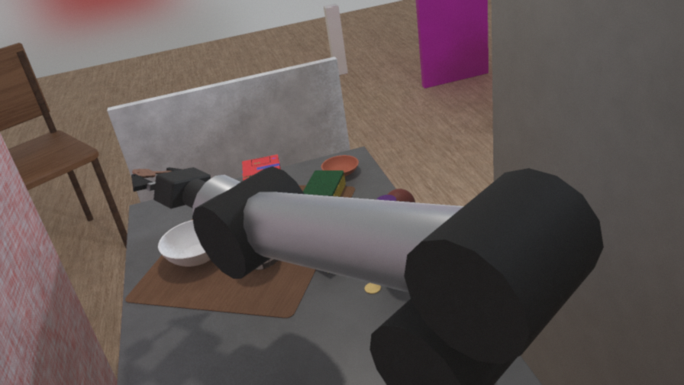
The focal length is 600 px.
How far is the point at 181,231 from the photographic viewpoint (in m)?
1.094

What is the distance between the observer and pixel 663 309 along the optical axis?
989 millimetres

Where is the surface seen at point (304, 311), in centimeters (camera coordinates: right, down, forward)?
(-5.7, 17.9, 91.0)

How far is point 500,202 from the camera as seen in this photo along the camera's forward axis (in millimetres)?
445

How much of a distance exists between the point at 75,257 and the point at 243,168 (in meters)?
1.823

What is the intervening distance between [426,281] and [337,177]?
28.99 inches

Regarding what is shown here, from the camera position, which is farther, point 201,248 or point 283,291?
point 201,248

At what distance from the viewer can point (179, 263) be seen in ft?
3.329

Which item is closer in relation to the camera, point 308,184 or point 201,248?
point 201,248

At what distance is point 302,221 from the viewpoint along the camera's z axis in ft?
2.052

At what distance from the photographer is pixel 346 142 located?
5.133ft

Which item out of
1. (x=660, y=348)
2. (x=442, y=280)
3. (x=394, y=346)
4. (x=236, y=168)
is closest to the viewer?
(x=442, y=280)

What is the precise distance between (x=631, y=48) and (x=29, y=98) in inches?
93.30

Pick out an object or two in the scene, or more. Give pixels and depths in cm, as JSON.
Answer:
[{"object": "sponge", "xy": [326, 183], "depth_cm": 116.3}, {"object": "bowl", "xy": [341, 164], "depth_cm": 128.2}, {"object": "key", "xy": [146, 173], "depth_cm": 86.9}]

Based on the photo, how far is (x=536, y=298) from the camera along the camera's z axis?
0.402m

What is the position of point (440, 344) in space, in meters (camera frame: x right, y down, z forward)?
(0.080, 0.124, 0.490)

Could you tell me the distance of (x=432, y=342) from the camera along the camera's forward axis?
0.490m

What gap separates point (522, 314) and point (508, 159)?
1050mm
